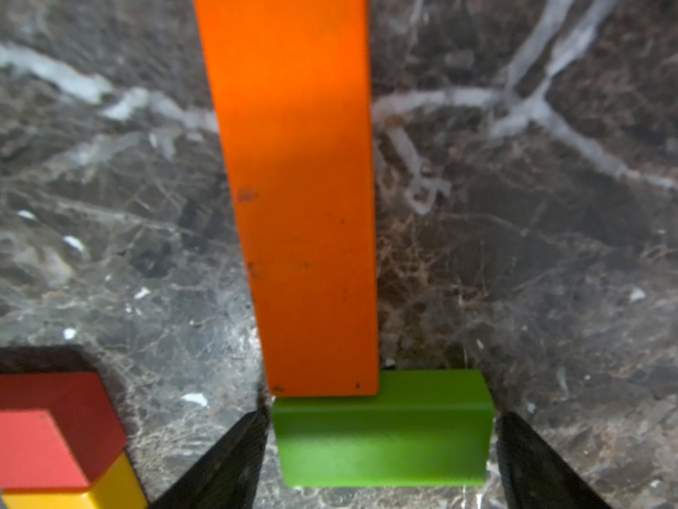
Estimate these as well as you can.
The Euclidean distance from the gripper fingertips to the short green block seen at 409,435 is two centimetres.
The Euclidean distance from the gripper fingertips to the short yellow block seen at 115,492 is nine centimetres.
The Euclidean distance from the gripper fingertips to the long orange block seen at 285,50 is ten centimetres.
